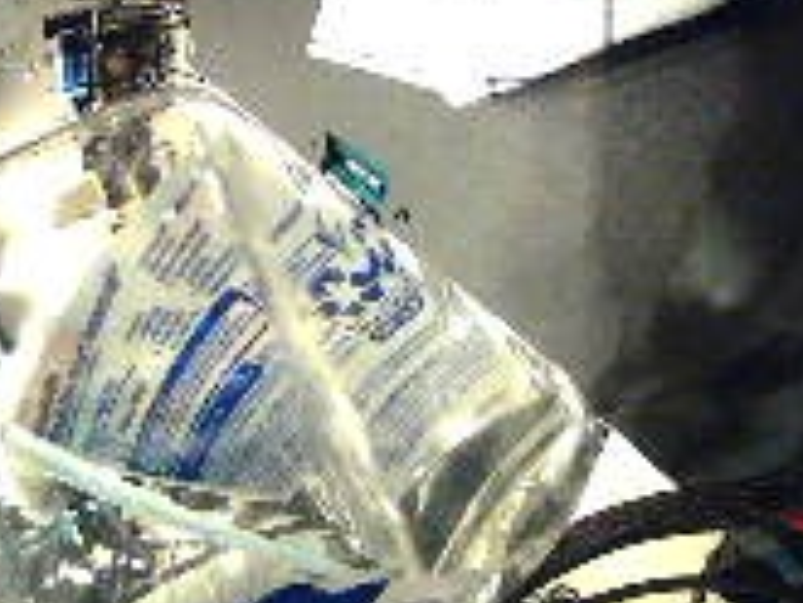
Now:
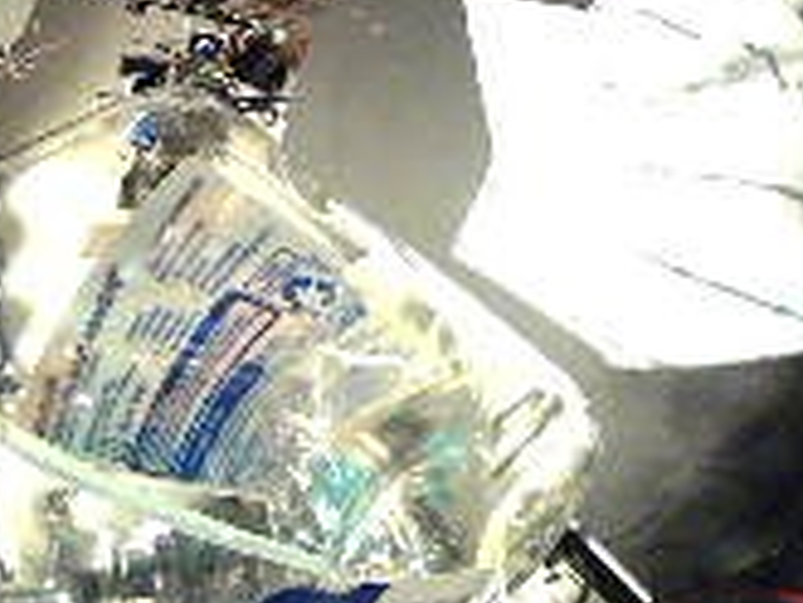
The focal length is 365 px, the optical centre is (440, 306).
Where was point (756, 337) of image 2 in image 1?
[592, 18]
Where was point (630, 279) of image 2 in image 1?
[449, 5]
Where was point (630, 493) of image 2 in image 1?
[523, 268]
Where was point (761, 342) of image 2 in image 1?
[601, 23]
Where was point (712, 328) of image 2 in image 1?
[539, 22]
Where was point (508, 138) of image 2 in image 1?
out of view
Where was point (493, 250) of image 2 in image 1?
[339, 36]
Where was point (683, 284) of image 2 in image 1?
out of view
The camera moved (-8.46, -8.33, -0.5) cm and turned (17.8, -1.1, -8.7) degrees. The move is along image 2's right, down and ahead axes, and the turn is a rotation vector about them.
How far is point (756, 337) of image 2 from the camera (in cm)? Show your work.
Match in image 1: (592, 18)
Lens distortion: too large to triangulate
Depth ≈ 15.2 cm
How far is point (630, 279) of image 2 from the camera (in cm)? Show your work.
Match in image 1: (449, 5)
Lens distortion: too large to triangulate
Depth ≈ 20.1 cm
